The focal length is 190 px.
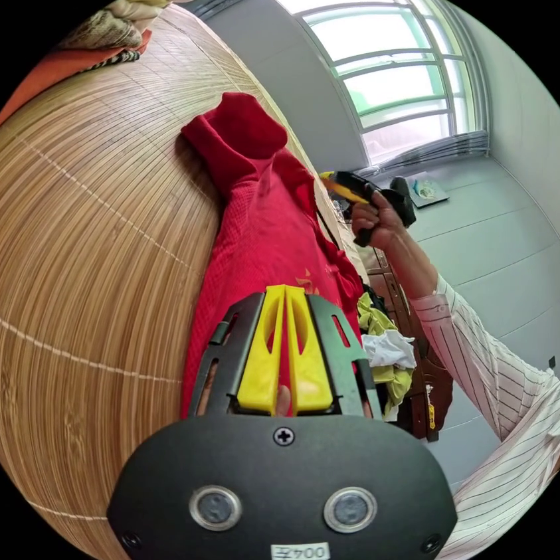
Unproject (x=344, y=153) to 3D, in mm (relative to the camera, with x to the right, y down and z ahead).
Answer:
(868, -1748, 2150)

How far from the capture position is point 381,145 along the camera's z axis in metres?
2.109

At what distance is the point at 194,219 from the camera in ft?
0.539

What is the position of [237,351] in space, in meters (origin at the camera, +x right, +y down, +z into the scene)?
(-0.019, 0.031, 0.076)

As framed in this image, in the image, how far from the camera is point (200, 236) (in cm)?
16.7

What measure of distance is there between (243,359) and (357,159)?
2998 mm

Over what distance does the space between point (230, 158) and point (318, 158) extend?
8.574 feet

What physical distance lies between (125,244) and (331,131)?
269.5cm

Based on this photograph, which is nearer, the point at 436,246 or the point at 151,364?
the point at 151,364

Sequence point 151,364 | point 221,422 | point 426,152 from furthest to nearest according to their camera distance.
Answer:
point 426,152 > point 151,364 > point 221,422

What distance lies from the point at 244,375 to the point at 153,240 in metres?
0.115

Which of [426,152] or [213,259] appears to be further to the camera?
[426,152]

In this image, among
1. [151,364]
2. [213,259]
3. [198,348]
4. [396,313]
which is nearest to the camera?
[151,364]

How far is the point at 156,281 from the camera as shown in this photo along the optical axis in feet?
0.372

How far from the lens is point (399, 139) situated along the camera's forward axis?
6.430 ft

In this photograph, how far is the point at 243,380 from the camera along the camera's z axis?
0.217 feet

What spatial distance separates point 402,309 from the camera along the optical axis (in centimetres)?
136.5

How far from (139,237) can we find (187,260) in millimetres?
46

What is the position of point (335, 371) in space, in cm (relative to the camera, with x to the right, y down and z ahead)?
(2.3, 3.7, 6.9)

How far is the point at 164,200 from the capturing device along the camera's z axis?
13.3 centimetres

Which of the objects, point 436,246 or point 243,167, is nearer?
point 243,167

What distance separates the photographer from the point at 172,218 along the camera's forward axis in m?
0.138

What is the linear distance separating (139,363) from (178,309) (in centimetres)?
4.9
